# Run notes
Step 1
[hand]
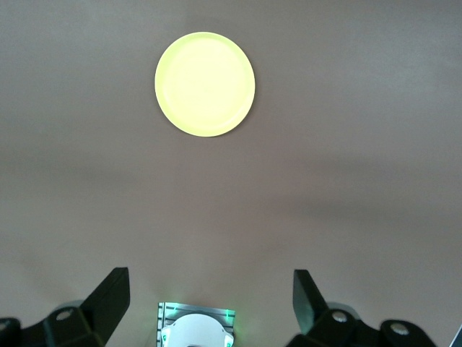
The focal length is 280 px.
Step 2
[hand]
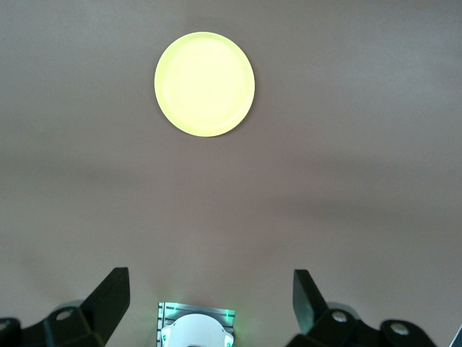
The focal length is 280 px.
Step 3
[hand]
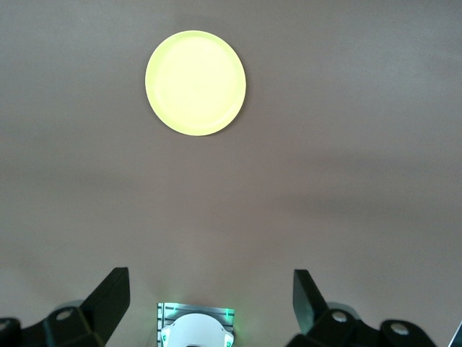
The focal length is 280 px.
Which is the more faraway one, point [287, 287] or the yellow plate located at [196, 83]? point [287, 287]
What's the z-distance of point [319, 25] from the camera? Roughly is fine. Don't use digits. four hundred eighty-nine millimetres
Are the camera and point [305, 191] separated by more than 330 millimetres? yes
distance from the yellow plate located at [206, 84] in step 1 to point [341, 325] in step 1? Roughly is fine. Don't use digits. four hundred eighty-eight millimetres
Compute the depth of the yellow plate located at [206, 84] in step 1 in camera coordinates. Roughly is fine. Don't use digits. five hundred twenty-five millimetres
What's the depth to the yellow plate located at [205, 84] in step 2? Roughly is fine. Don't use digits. five hundred twenty-four millimetres
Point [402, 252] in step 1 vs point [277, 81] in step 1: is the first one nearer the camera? no
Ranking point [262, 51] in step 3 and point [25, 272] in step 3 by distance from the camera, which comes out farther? point [25, 272] in step 3
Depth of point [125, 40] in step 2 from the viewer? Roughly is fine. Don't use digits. five hundred six millimetres
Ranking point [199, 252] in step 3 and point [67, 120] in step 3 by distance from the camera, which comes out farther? point [199, 252] in step 3
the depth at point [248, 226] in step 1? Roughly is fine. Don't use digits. six hundred eighteen millimetres
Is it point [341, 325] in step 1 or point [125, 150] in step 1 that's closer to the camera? point [341, 325] in step 1
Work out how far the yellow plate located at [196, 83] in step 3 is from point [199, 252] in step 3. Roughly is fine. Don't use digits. three hundred sixty-eight millimetres
